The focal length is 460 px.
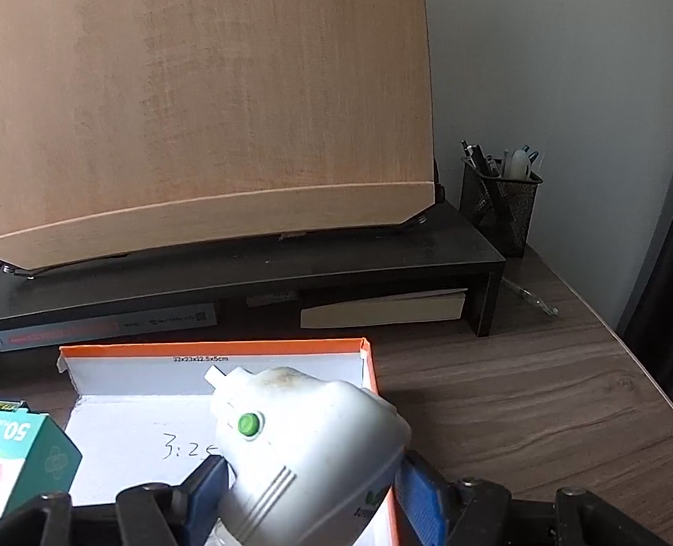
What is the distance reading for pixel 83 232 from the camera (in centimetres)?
33.5

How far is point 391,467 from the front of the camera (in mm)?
115

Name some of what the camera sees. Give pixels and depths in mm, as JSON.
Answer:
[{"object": "green button", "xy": [250, 424], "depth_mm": 119}]

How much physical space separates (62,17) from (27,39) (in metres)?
0.035

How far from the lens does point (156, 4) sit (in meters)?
0.311

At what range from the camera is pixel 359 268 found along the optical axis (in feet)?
1.122

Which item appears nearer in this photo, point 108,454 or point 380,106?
point 108,454

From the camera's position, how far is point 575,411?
12.46 inches

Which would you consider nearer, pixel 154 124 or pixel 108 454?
pixel 108 454

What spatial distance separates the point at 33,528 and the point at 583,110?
67.1 cm

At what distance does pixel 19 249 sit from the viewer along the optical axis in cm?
32.5

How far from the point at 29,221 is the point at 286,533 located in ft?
1.177

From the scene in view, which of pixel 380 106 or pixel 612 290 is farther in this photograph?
pixel 612 290

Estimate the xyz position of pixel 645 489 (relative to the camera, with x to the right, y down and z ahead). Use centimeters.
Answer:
(22.3, 14.0, 24.8)

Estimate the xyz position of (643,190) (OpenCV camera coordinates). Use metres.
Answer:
(0.487, -0.152, 0.619)

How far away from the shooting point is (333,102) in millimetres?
361

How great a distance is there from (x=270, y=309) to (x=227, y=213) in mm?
103

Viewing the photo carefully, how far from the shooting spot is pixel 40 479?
135mm
